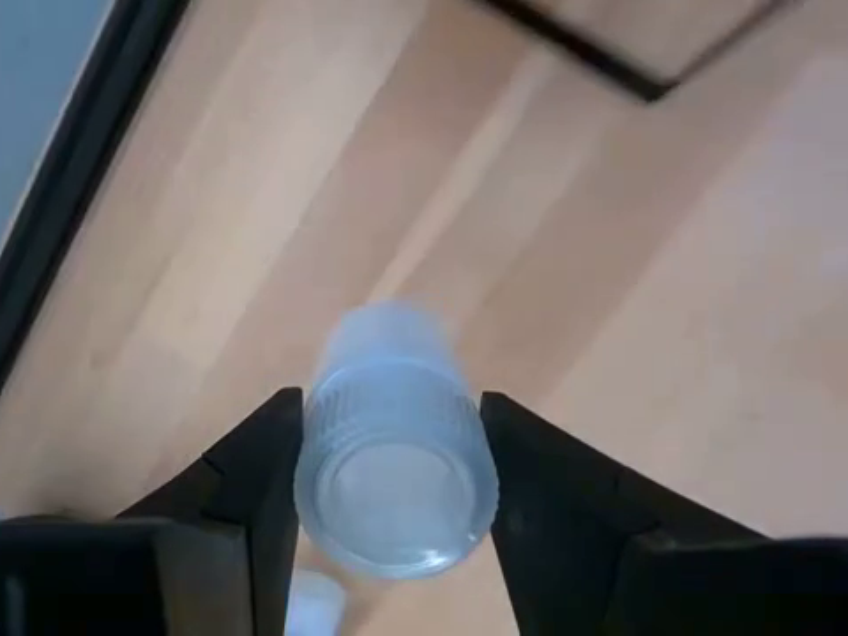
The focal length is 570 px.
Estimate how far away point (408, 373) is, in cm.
9.2
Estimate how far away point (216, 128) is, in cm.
27.3
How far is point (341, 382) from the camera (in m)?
0.096
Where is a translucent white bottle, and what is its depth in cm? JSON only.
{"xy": [398, 477], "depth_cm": 8.1}
